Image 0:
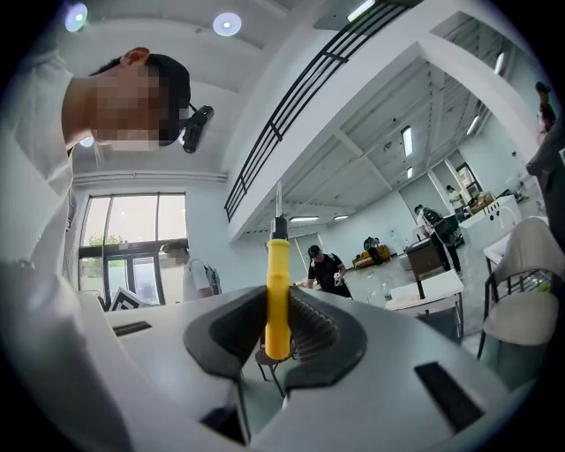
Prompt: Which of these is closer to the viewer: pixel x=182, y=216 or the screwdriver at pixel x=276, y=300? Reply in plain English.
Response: The nearer one is the screwdriver at pixel x=276, y=300.

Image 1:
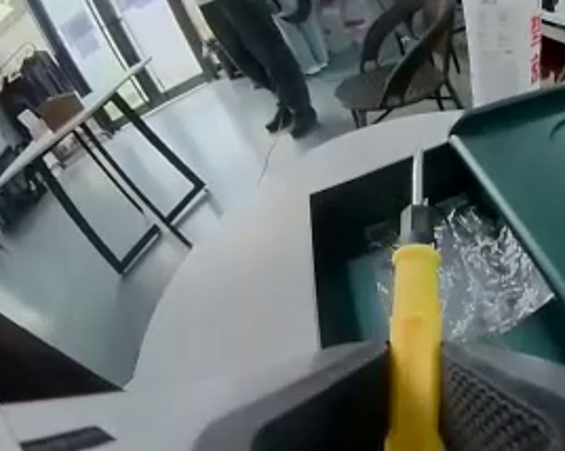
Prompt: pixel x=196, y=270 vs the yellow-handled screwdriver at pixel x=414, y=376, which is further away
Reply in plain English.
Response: Pixel x=196, y=270 lies farther out.

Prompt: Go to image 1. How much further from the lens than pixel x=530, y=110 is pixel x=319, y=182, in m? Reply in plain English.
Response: 0.19 meters behind.

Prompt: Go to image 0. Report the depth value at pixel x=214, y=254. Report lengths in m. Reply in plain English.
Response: It's 3.69 meters away.

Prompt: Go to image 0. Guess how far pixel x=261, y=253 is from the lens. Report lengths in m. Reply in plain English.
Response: 4.58 meters from the camera.

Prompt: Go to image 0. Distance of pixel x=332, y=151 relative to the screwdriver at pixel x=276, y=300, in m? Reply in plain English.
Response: Roughly 2.48 meters.

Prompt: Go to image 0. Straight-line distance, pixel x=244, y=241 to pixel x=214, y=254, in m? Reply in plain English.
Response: Roughly 1.07 meters in a straight line.

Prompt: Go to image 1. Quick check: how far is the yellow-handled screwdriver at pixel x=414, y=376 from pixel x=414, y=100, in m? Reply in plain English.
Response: roughly 1.03 meters

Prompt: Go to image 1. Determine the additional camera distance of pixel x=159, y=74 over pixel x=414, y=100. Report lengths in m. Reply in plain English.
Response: 3.23 meters.

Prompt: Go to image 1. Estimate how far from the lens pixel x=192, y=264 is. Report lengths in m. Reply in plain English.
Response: 0.37 meters, roughly.

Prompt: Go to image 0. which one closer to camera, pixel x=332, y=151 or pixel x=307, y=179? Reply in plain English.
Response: Pixel x=332, y=151 is the nearer one.

